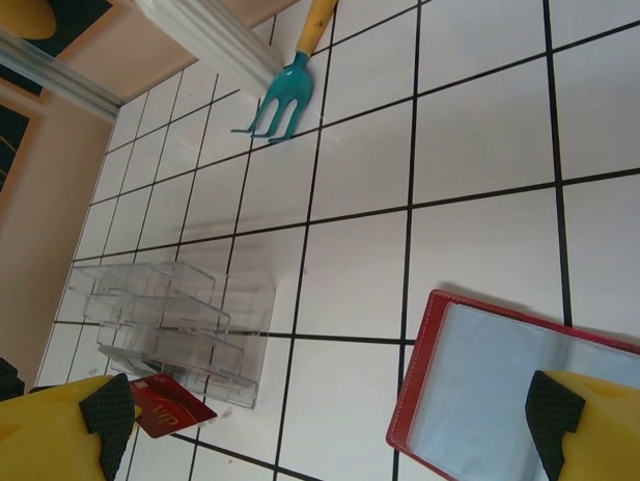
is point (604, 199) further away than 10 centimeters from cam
Yes.

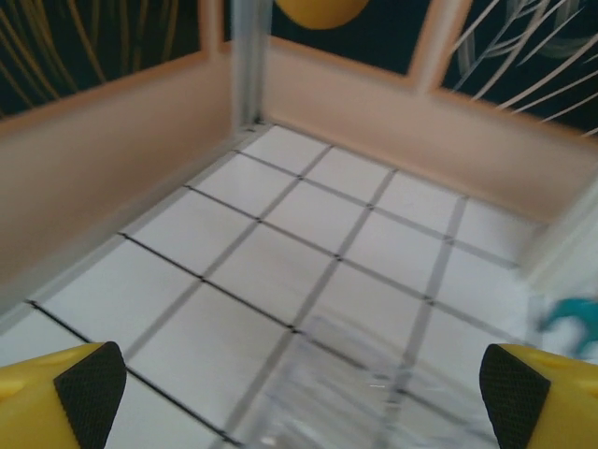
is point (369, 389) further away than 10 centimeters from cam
Yes.

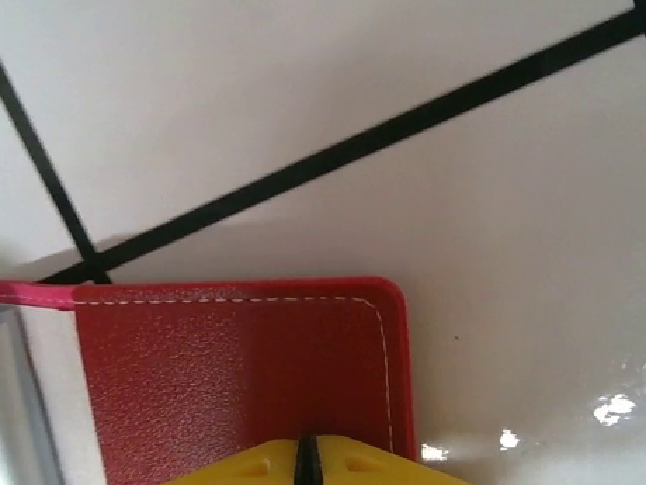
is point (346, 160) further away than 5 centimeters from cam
Yes.

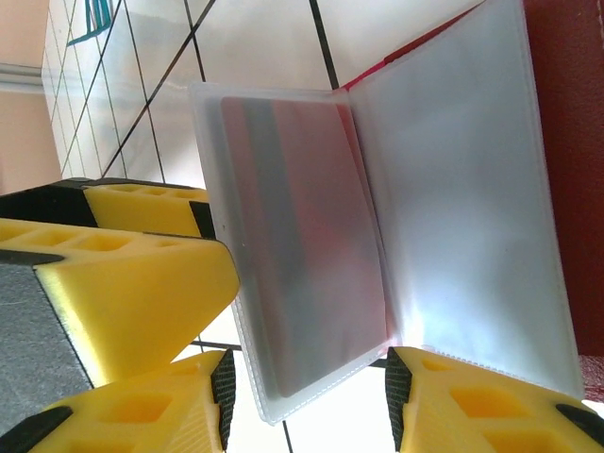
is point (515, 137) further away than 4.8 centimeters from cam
Yes.

